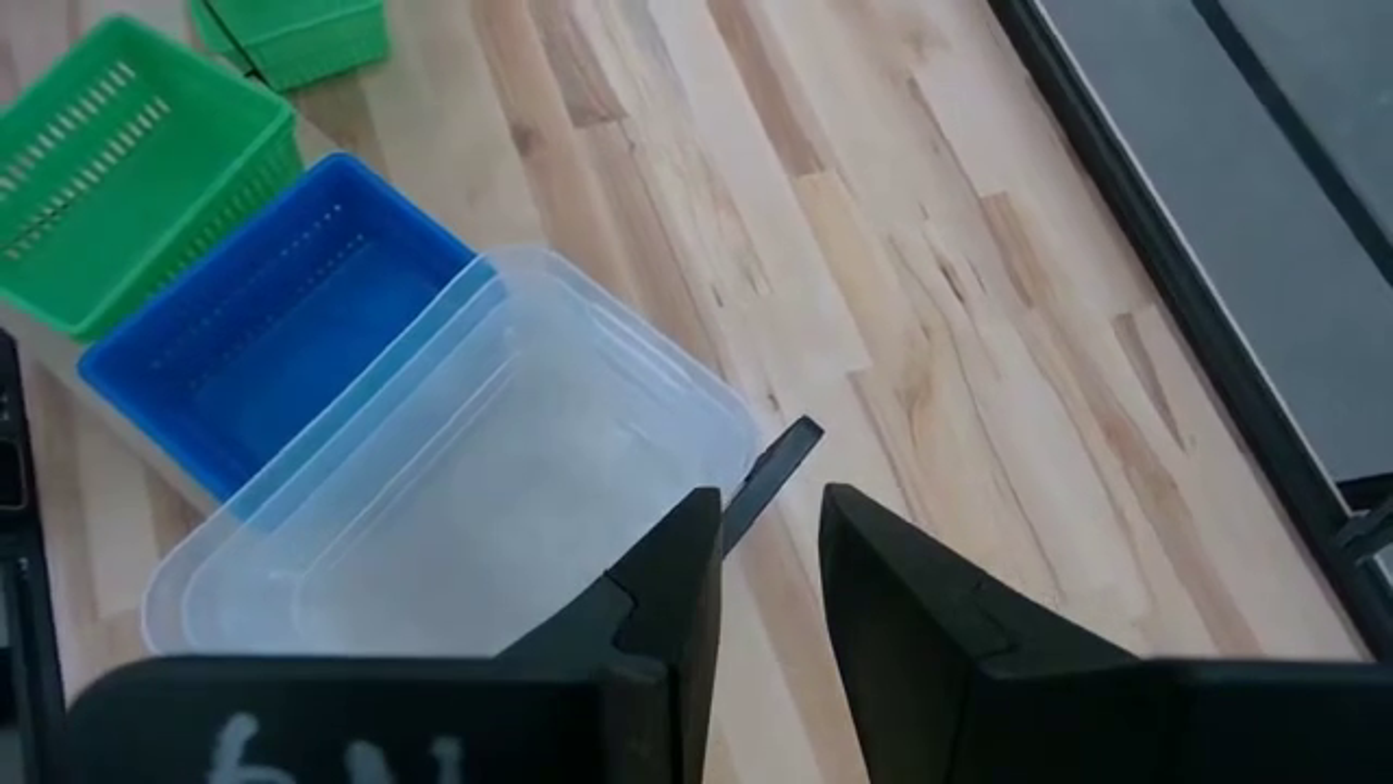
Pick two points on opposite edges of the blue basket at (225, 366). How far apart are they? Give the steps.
Actual span ≈ 15.4 cm
Edge pixels: (148, 434), (399, 195)
Apparent span = √((399 − 148)² + (434 − 195)²) = 347 px
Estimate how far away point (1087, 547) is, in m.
0.450
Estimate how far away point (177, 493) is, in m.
0.406
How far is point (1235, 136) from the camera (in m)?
1.740
